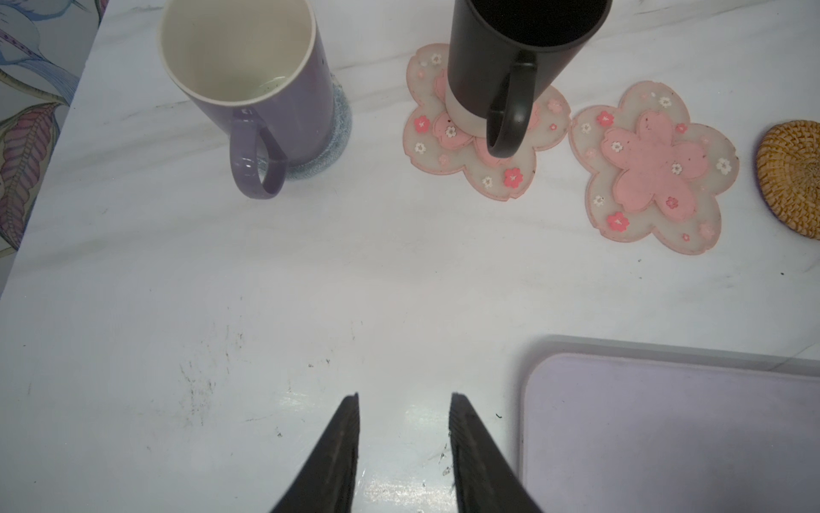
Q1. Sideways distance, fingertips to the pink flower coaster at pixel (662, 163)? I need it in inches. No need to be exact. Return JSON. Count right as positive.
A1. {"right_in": 9}

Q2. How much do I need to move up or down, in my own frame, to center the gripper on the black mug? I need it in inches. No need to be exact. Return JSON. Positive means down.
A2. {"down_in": -4}

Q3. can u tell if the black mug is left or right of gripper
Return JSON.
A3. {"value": "right"}

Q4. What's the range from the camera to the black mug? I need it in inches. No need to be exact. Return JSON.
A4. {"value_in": 6}

